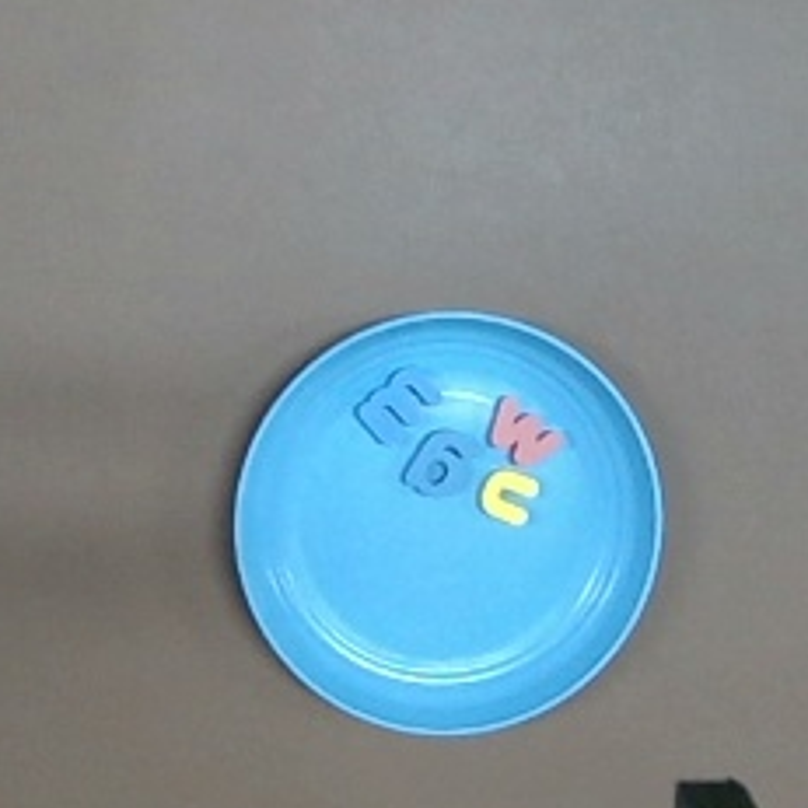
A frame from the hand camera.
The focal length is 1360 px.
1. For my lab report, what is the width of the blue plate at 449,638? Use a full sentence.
The span of the blue plate at 449,638 from edge to edge is 19.8 centimetres.
